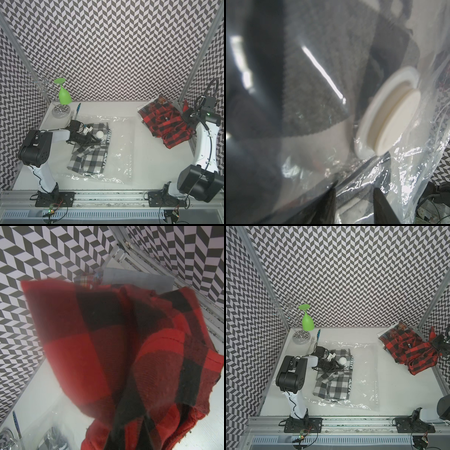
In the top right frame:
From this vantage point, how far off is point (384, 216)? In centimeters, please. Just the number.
6.4
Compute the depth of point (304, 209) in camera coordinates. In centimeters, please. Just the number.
7.6
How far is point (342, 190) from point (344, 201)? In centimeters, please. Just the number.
1.1
